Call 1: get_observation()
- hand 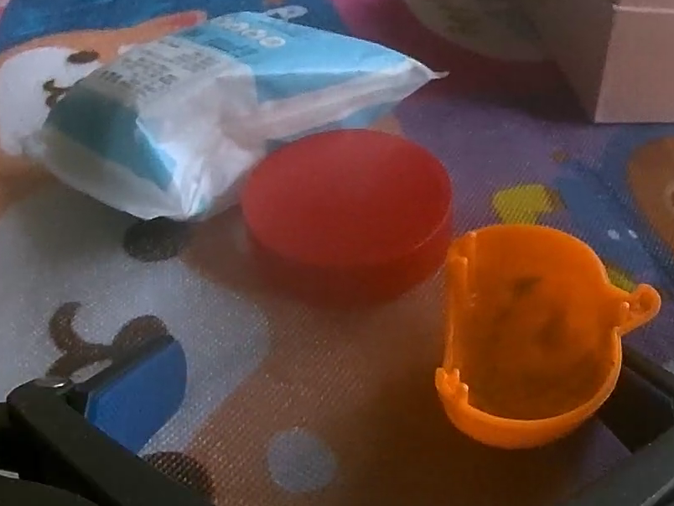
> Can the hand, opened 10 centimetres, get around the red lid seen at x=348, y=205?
yes
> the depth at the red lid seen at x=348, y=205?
about 18.2 centimetres
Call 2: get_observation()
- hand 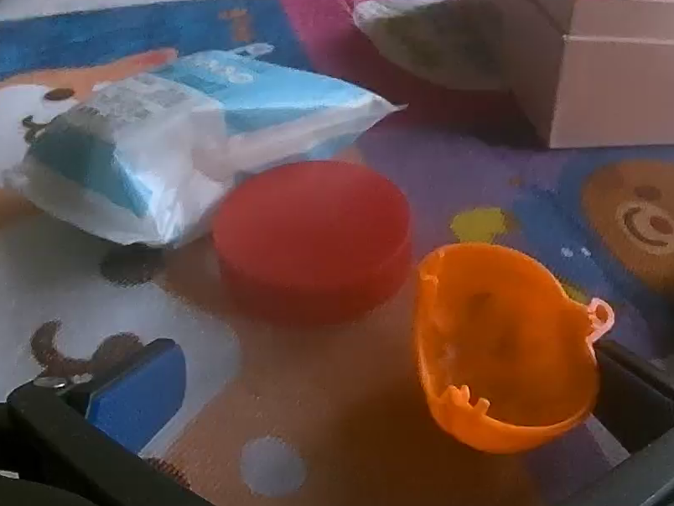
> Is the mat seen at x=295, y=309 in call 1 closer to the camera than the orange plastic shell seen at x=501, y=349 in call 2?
no
